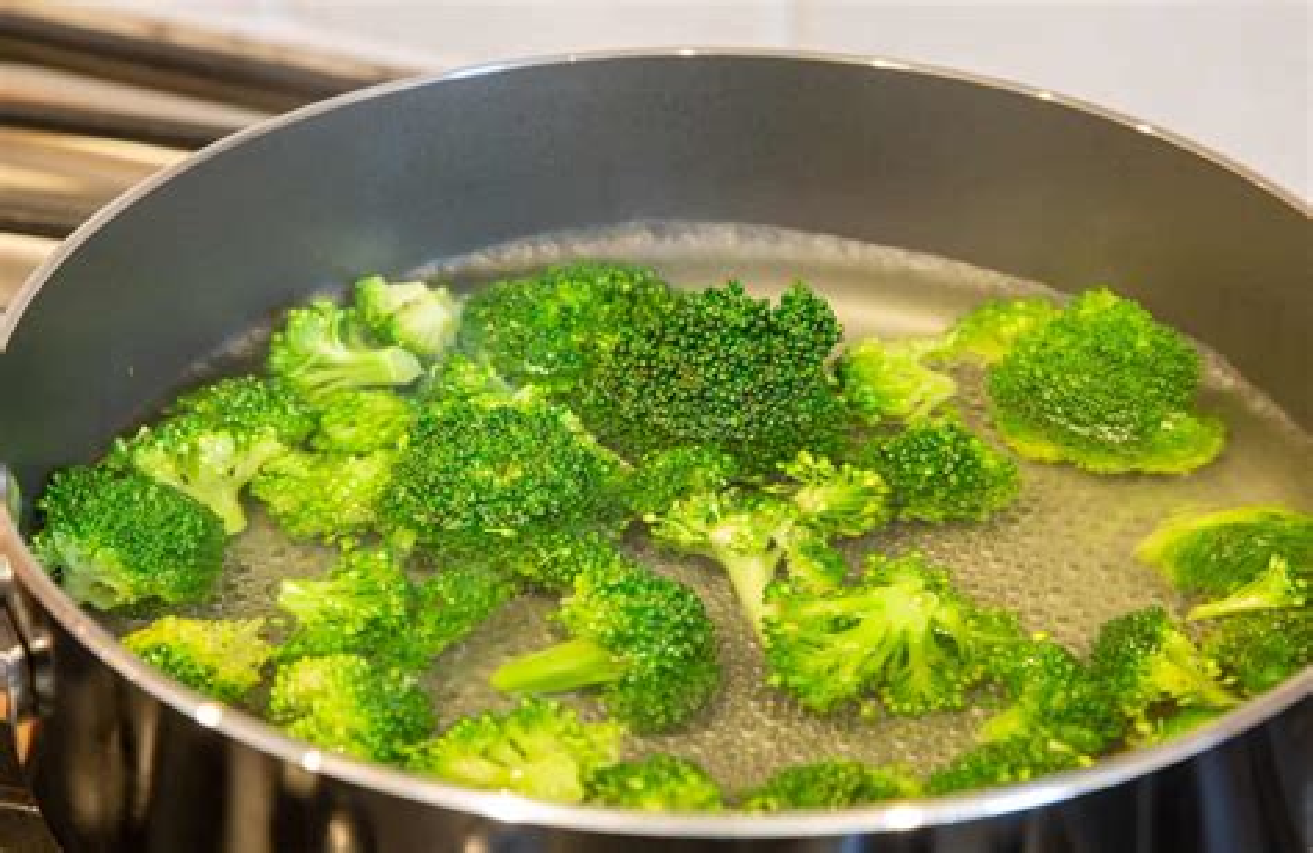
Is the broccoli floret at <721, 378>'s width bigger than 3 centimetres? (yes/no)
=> yes
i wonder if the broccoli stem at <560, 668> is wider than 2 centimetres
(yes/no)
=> no
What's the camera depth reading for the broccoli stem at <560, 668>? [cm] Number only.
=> 51.3
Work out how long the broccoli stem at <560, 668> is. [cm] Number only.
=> 2.3
